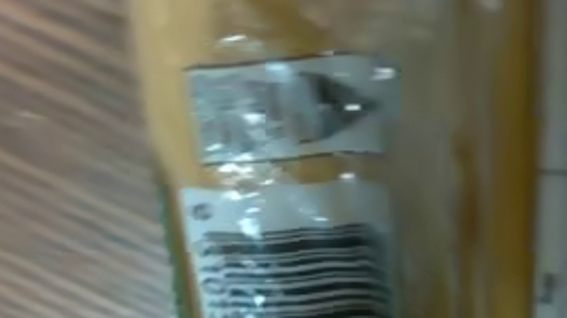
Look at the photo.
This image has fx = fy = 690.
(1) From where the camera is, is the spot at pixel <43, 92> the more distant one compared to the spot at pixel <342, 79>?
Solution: yes
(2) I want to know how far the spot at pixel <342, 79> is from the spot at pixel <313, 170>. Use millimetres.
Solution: 11 mm
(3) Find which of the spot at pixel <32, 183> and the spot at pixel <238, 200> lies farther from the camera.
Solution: the spot at pixel <32, 183>
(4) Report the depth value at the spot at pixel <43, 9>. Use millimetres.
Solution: 108 mm
